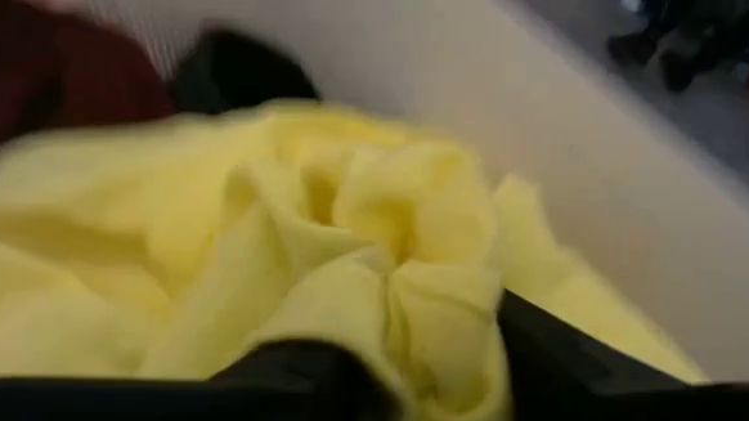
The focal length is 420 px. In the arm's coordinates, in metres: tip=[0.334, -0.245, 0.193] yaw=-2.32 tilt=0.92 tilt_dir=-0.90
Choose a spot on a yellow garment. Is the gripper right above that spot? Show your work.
Yellow garment: at (429, 321)
Going straight down, the gripper lands at: (420, 304)
Error right in the picture ≈ -0.007 m (measured in the arm's xy plane; from this camera angle, the point appears right of the landing spot)
Error up in the picture ≈ -0.016 m
Picture right, in the arm's axes = (cos(yaw), sin(yaw)) = (cos(-2.32), sin(-2.32)) = (-0.681, -0.732)
Picture up, in the arm's axes = (-sin(yaw), cos(yaw)) = (0.732, -0.681)
Move = error right × picture right + error up × picture up = -0.007 × (-0.681, -0.732) + (-0.016) × (0.732, -0.681) = (-0.007, 0.016) m
Goal = tip + move = (0.334, -0.245) + (-0.007, 0.016) = (0.327, -0.229) m
Length of the move = √((-0.007)² + 0.016²) = 0.017 m
Lined up (within 0.02 m)? 0.017 < 0.02, so yes
